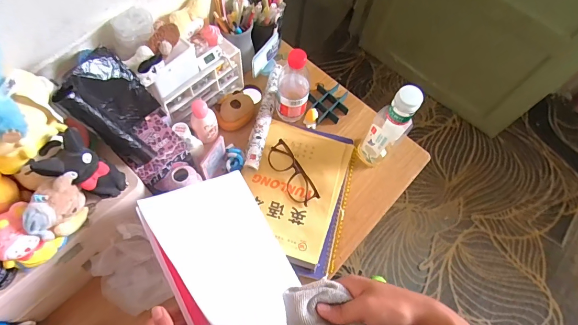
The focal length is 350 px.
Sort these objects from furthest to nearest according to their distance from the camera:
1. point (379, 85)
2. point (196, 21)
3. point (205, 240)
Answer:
point (379, 85), point (196, 21), point (205, 240)

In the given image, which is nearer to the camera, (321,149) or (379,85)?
(321,149)

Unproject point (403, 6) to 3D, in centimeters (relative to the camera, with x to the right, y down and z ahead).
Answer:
(54.0, -73.4, 162.6)

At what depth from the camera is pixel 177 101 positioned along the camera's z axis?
2.085 ft

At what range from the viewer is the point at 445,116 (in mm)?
1747

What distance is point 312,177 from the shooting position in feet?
2.244

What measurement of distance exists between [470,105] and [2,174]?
1.884 metres

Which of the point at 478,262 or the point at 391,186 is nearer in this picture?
the point at 391,186

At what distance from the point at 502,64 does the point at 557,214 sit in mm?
732

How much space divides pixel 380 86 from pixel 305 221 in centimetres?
137.2

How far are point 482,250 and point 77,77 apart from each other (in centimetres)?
157.3

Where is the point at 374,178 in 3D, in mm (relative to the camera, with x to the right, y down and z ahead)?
(174, 32, 705)

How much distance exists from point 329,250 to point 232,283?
21.0 centimetres

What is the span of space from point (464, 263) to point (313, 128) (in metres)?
1.079

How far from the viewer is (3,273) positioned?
16.55 inches

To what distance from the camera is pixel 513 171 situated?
165.8cm

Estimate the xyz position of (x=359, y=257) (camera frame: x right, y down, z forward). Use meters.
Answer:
(0.290, 0.386, 1.416)

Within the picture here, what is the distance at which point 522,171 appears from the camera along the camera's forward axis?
1673 millimetres

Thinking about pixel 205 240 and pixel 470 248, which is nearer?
pixel 205 240

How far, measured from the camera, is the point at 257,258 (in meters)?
0.549

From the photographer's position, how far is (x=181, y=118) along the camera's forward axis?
0.671 meters

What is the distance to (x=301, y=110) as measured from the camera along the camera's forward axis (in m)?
0.724

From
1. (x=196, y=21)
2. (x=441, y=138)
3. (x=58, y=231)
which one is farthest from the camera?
(x=441, y=138)
